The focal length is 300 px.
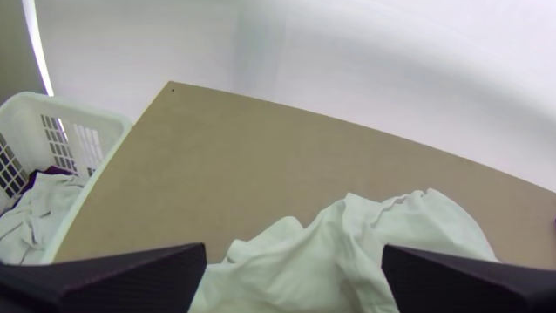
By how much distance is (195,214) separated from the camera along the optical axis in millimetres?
365

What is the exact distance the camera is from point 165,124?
1.521ft

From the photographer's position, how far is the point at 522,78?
1.420 ft

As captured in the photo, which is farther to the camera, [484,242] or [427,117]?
[427,117]

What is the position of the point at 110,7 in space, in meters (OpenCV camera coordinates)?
(-0.328, -0.294, 0.468)

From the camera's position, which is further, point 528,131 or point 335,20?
point 528,131

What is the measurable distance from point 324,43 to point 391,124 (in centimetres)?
22.0

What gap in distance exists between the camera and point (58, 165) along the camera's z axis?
60.2cm

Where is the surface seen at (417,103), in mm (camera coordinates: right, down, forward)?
(270, -107, 537)

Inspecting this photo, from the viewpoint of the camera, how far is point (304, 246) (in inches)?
10.57

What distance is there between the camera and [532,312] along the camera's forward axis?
0.112 feet

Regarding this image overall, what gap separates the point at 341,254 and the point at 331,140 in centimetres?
26.8

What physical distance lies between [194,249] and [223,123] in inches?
15.81

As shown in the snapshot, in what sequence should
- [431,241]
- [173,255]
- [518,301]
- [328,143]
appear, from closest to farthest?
[518,301] < [173,255] < [431,241] < [328,143]

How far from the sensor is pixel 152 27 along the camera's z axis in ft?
1.643

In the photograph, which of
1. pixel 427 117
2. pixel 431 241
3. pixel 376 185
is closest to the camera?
pixel 431 241

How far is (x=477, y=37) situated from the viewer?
1.354 feet

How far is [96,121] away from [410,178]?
0.563m

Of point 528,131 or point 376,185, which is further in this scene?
point 528,131

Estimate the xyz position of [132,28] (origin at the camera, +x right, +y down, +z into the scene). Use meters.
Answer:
(-0.287, -0.254, 0.502)

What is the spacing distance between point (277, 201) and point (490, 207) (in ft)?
1.274

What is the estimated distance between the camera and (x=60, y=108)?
0.487m

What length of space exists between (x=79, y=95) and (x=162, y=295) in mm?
773
